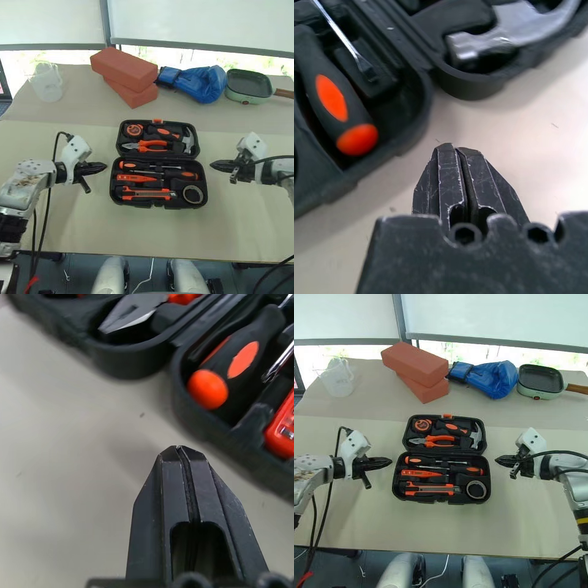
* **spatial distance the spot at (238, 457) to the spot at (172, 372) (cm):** 5.1
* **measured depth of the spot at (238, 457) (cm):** 11.1
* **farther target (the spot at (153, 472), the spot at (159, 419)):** spot at (159, 419)
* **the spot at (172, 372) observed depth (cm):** 11.7
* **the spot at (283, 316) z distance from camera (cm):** 14.4
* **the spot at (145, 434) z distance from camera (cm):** 13.1
